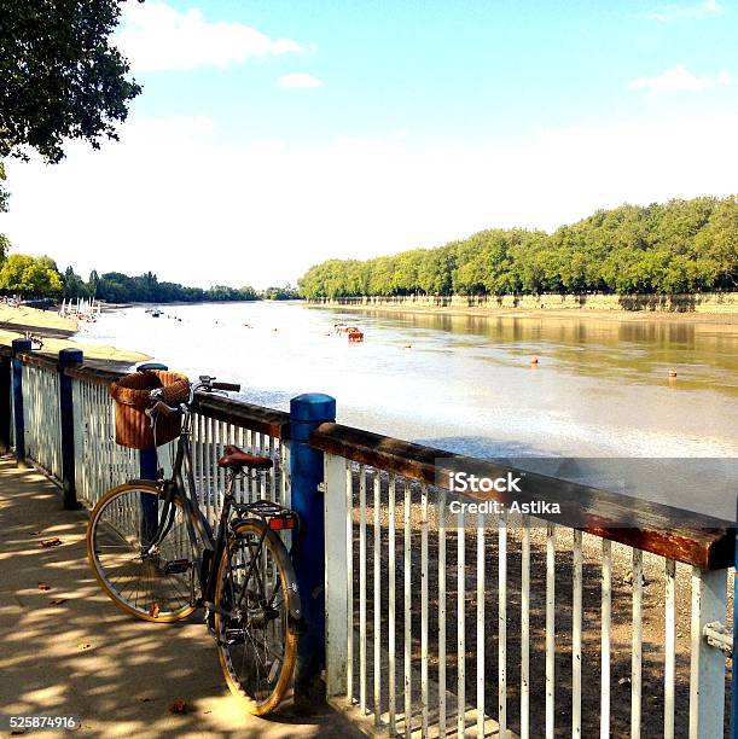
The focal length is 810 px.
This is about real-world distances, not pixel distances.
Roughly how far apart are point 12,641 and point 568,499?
358cm

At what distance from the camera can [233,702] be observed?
158 inches

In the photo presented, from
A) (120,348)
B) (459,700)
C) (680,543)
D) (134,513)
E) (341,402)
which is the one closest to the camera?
(680,543)

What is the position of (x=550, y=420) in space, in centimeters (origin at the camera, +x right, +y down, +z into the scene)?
(546, 155, 2430)

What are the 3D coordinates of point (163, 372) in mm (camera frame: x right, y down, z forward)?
(-1290, 19, 5066)

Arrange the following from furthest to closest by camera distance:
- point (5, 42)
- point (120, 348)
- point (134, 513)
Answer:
point (120, 348)
point (5, 42)
point (134, 513)

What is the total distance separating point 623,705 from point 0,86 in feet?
46.5

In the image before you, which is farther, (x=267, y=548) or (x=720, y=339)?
(x=720, y=339)

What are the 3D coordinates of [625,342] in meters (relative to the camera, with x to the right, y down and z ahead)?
(20.10, -2.13, 63.31)

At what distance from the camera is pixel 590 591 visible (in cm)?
789

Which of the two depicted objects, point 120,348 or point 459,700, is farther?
point 120,348

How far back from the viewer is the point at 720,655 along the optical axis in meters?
2.12

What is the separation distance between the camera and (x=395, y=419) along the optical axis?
23.8 m

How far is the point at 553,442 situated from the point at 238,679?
56.2ft

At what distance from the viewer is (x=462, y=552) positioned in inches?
121

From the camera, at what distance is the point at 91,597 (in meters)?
5.36

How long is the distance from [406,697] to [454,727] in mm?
274

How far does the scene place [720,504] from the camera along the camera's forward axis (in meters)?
12.9

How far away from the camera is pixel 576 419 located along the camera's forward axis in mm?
24547

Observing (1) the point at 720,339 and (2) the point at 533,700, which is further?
(1) the point at 720,339

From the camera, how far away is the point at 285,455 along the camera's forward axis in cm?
426

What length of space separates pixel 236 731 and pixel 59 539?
343 centimetres

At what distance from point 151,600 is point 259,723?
165 centimetres
